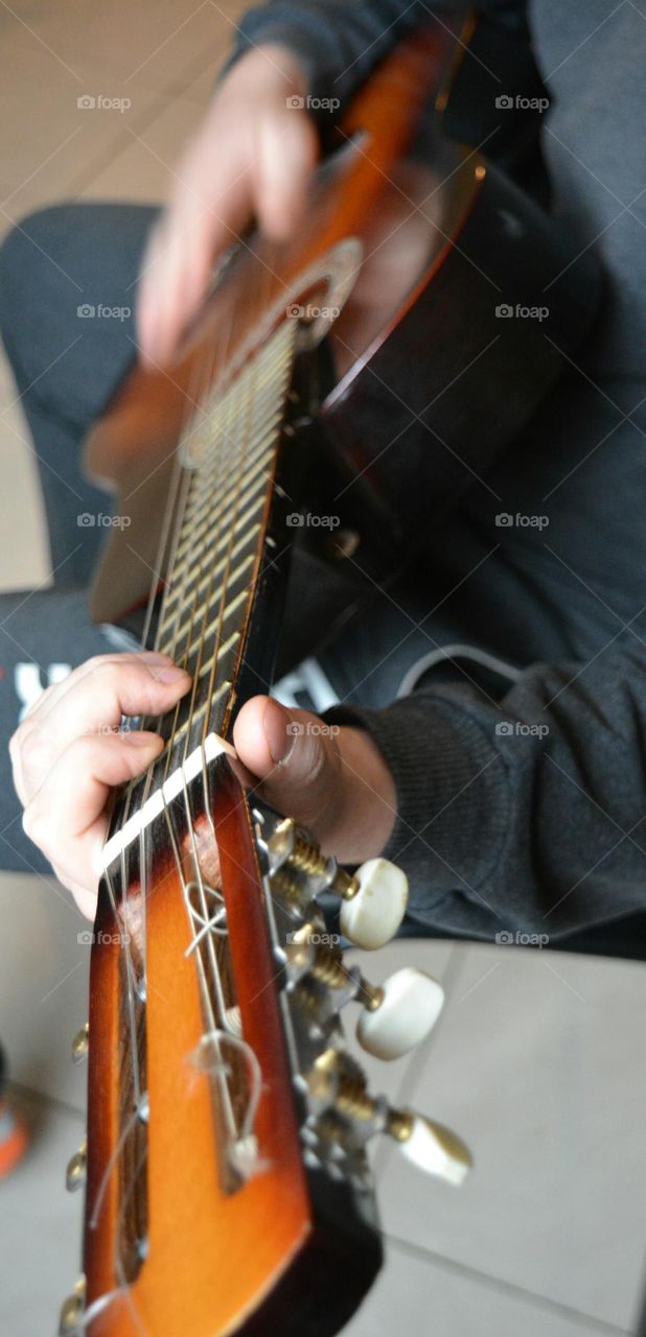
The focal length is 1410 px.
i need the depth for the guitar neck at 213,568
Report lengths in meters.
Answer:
About 0.575 meters.
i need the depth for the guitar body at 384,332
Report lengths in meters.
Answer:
About 0.627 meters.
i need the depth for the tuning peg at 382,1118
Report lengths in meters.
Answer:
About 0.348 meters.
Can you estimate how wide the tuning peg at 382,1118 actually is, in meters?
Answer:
About 0.015 meters.
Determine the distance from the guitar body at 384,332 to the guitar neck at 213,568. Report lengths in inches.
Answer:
About 5.5 inches.
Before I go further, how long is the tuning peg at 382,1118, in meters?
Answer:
About 0.046 meters.
